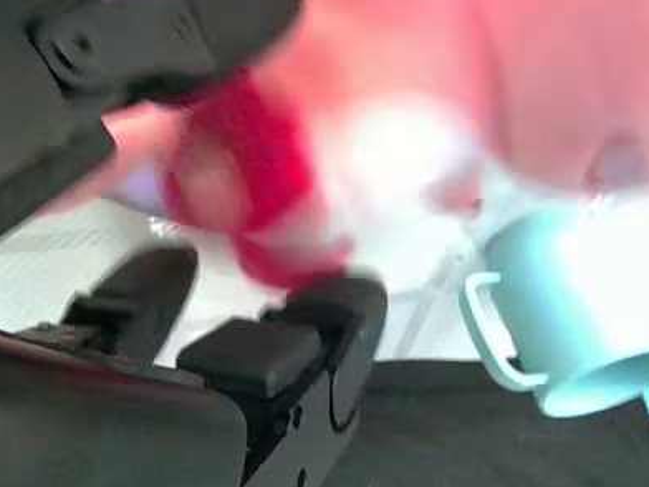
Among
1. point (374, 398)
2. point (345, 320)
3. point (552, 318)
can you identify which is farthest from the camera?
point (374, 398)

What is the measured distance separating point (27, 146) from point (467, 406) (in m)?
0.804

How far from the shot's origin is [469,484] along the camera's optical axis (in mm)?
776

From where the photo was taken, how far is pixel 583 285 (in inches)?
13.03

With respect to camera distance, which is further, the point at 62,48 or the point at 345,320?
the point at 345,320

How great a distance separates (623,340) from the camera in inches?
12.19

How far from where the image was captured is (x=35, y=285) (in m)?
0.334

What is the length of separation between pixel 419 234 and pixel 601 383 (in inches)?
4.69

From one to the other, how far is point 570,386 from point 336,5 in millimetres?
264

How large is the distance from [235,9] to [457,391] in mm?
783

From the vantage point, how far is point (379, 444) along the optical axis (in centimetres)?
77.9

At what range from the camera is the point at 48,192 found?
0.080 meters

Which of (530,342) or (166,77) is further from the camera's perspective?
(530,342)

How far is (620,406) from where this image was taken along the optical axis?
849 mm

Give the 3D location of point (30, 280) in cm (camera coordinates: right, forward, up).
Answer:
(-15.4, 32.9, -1.9)

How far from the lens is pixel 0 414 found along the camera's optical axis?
5.7 cm

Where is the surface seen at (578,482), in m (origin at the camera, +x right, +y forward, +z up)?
(0.302, 0.799, -0.286)

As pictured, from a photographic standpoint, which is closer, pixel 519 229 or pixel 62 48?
pixel 62 48

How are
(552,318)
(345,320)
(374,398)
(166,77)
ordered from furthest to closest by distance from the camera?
(374,398) > (552,318) > (345,320) > (166,77)

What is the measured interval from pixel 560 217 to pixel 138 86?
1.039 feet

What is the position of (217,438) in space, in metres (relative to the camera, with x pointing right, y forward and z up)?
(-0.013, 0.079, -0.024)

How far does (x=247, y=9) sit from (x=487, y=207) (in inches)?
11.04

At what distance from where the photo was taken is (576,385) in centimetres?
33.1
